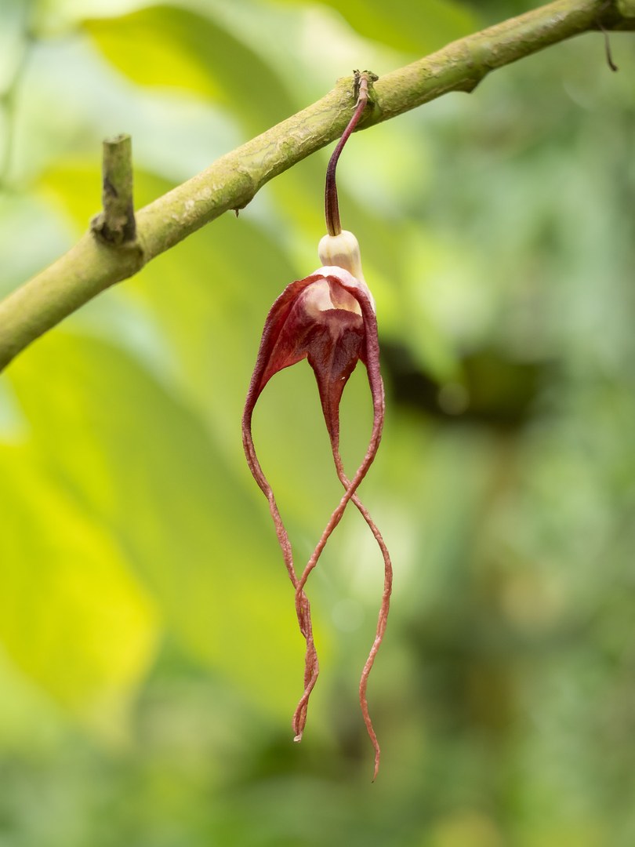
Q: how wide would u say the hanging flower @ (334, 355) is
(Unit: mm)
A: ~27 mm
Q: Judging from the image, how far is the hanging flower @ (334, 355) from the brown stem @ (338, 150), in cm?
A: ~4 cm
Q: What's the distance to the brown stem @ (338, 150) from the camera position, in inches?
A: ~13 in
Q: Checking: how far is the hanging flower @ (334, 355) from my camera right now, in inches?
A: ~13 in
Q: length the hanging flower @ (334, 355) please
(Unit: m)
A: ~0.14 m
